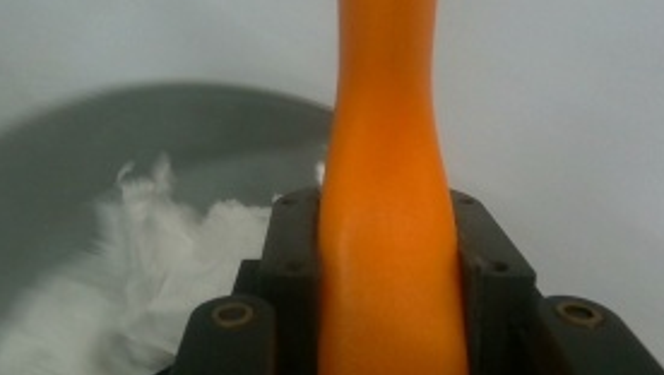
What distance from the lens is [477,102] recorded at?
174mm

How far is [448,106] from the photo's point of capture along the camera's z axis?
0.575 feet

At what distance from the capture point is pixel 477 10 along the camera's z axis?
18.7 cm

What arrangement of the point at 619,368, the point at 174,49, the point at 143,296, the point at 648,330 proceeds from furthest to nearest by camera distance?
the point at 174,49 → the point at 143,296 → the point at 648,330 → the point at 619,368

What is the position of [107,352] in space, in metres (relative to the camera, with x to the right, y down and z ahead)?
(-0.073, 0.053, 0.166)

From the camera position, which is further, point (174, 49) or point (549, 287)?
point (174, 49)

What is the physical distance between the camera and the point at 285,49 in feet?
0.649

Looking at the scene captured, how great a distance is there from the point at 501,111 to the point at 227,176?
0.095m

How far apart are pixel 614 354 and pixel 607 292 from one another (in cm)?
9.3

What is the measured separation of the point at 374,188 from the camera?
89 millimetres

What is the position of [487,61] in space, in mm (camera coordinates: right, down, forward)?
(53, -43, 179)

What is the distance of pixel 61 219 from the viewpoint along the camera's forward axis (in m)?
0.189

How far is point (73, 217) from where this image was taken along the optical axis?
7.40 inches

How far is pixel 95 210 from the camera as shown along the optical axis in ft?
0.614

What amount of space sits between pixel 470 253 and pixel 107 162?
155 mm

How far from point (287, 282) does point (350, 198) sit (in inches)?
0.80

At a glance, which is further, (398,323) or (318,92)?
(318,92)

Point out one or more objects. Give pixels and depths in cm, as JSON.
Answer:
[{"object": "orange shaft", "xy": [390, 58], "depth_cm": 9.8}, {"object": "pan", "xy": [56, 167], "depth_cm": 19.7}]
